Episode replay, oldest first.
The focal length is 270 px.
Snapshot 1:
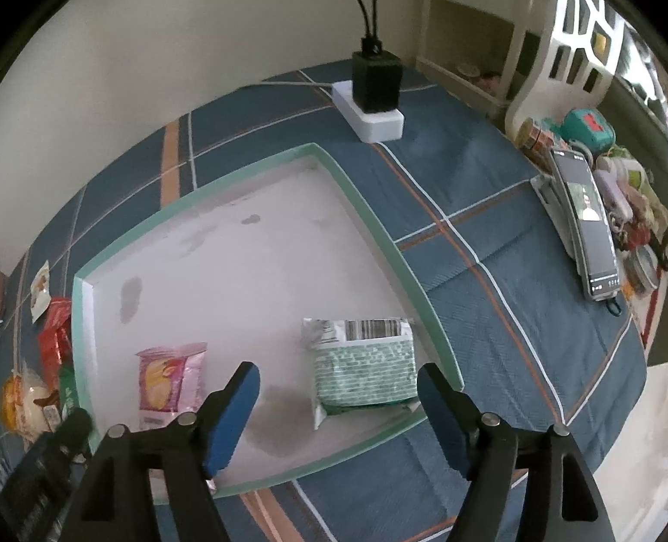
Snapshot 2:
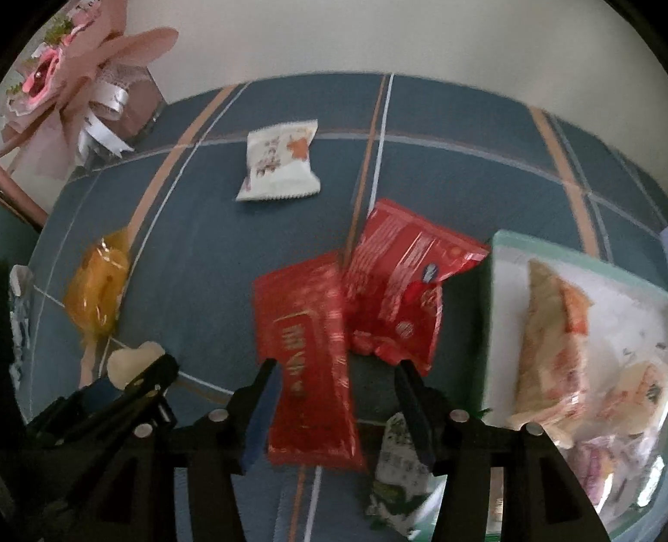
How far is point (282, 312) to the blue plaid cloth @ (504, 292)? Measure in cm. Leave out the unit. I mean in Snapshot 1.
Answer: 17.4
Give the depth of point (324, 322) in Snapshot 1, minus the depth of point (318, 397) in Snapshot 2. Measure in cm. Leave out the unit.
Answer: 3.9
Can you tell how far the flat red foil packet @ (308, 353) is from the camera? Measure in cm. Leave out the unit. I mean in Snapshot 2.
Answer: 12.3
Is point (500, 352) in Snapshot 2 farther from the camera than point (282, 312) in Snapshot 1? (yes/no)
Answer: No
